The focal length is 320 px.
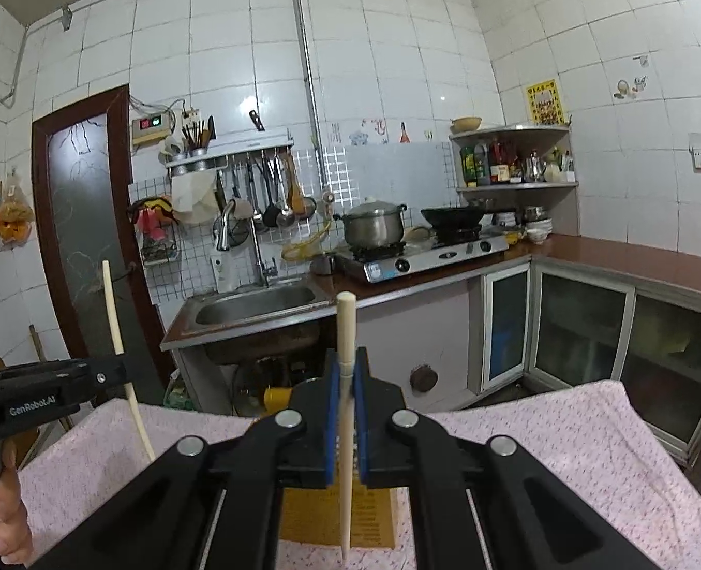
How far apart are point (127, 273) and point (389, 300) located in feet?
4.033

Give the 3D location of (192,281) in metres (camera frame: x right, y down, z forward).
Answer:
(-0.752, -0.013, 1.386)

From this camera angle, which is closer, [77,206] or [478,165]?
[77,206]

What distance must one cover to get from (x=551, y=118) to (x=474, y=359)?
4.821ft

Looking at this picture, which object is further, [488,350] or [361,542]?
[488,350]

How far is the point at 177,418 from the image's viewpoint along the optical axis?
1.664 ft

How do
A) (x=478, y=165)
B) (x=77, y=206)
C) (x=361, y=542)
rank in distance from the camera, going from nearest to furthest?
(x=361, y=542) → (x=77, y=206) → (x=478, y=165)

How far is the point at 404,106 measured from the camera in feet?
5.103

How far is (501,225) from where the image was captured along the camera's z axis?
1614 millimetres

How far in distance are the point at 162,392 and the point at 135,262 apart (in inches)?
27.90

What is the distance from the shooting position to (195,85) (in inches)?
46.53

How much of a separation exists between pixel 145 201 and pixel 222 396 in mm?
935

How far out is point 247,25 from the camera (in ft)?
3.859

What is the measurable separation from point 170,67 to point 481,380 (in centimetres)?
213.2

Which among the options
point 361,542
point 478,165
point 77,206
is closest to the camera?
point 361,542

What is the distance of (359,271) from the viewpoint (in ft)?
3.828

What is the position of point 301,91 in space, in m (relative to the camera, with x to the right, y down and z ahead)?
(-0.239, -0.958, 1.365)

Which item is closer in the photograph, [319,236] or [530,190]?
[319,236]

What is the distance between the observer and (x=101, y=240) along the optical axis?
1.201m

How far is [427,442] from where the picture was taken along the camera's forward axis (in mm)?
70

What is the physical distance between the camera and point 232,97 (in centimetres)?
126.1

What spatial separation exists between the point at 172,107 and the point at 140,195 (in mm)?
444

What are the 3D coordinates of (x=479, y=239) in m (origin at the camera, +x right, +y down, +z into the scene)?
(0.556, -0.190, 1.282)
